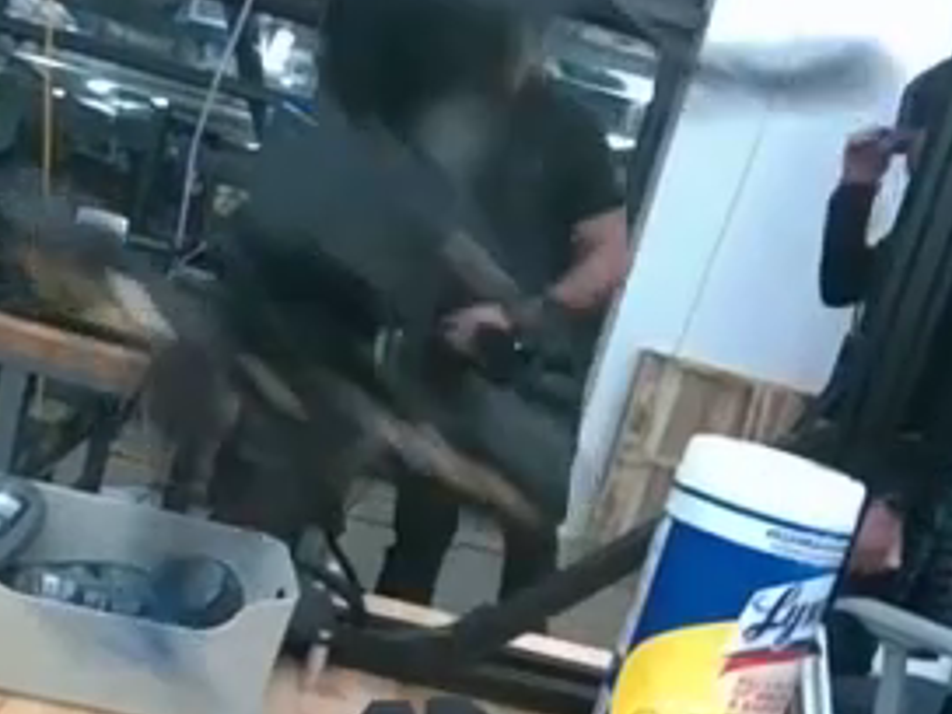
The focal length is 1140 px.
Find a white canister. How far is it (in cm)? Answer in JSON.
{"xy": [729, 621], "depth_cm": 66.3}
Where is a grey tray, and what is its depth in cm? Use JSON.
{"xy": [117, 610], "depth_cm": 64.3}
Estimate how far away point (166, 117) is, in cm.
390.4
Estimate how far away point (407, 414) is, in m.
0.356
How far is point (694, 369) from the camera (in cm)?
429.8
